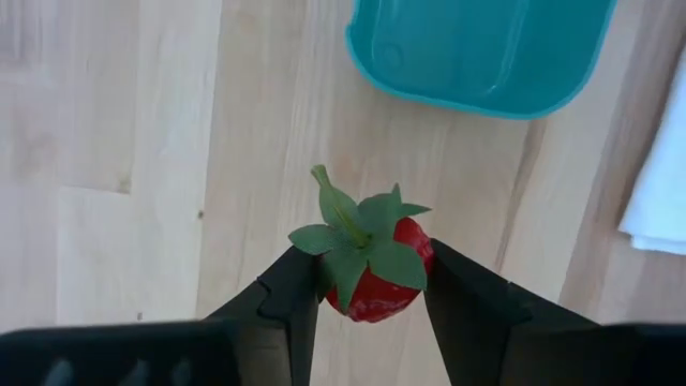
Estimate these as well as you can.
How far off is the red strawberry seen at (x=375, y=270) from whoever took this picture (centimetres)?
Answer:
about 8.0 centimetres
Is the spot at (x=36, y=137) less than 40 centimetres away from where the picture was taken? (Y/N)
Answer:
Y
Tell me if the spot at (x=199, y=306) is nearer to the camera than 10 centimetres. (Y/N)
Answer:
N
Camera-to-spot at (x=107, y=123) range (centimetres)?
Answer:
about 20.2 centimetres
Work out how far the red strawberry seen at (x=375, y=270) is from the spot at (x=108, y=298). In centimetres, please.
Answer:
about 21.8 centimetres
